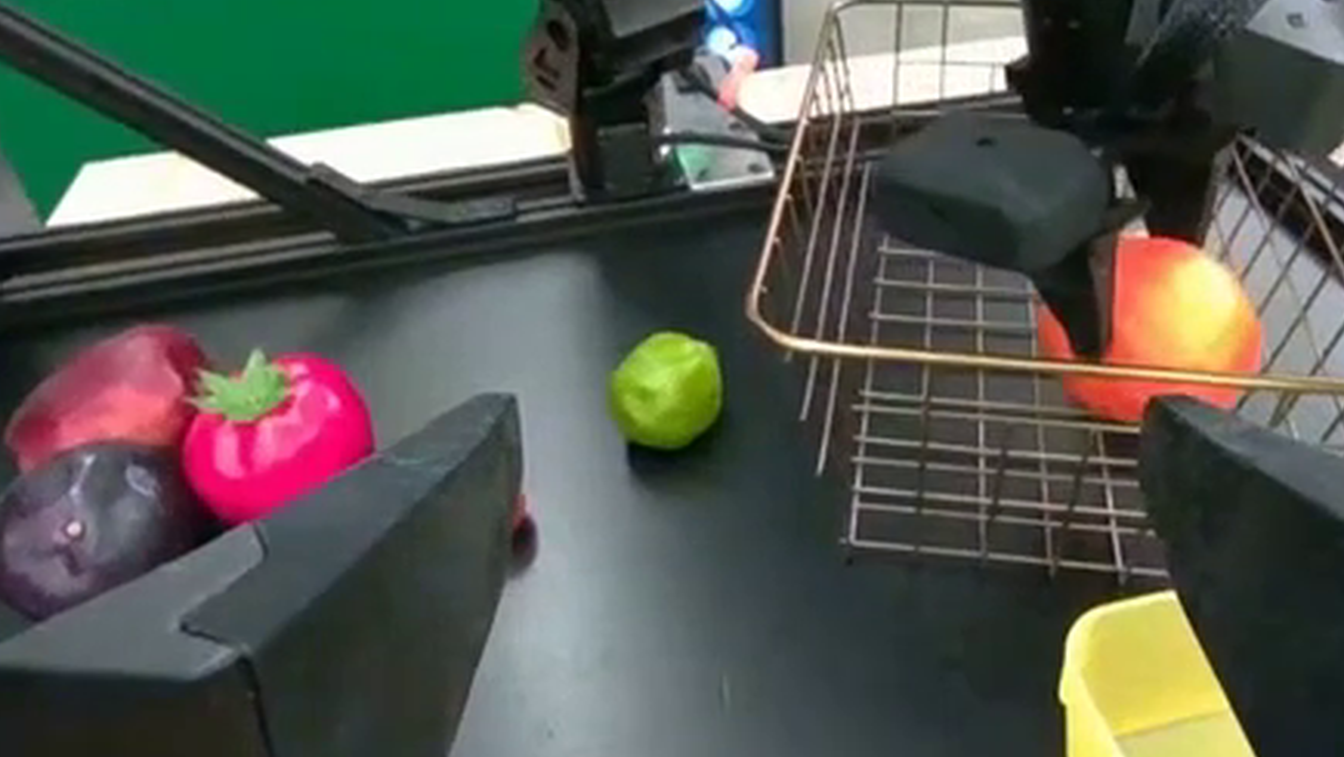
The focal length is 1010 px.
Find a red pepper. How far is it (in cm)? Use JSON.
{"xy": [282, 434], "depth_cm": 37.8}
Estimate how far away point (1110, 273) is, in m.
0.339
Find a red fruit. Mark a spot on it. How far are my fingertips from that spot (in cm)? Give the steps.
Where the fingertips would meet: pixel (860, 446), depth ≈ 10.9 cm
Red fruit: pixel (118, 390), depth ≈ 39.6 cm
Ahead = object depth − fingertip depth = 39.6 − 10.9 = 28.7 cm
Right of the fingertips ≈ -26.6 cm
Down from the fingertips ≈ 2.8 cm
Total distance = √(ahead² + right² + down²) = √(28.7² + (-26.6)² + 2.8²) = 39.2 cm
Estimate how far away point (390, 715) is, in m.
0.076
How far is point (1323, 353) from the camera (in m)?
0.464
